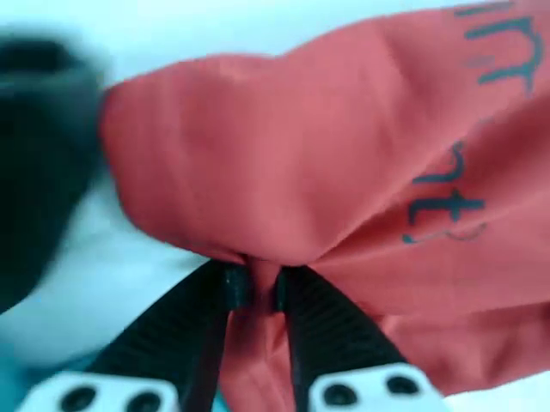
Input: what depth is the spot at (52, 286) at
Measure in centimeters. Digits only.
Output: 12.3
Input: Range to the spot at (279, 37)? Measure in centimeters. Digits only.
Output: 9.5
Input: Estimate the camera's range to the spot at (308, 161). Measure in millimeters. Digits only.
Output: 116
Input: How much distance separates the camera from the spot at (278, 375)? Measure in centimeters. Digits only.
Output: 14.6
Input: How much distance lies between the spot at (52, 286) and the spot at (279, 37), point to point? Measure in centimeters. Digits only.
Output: 10.1
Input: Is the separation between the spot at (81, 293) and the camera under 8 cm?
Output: no
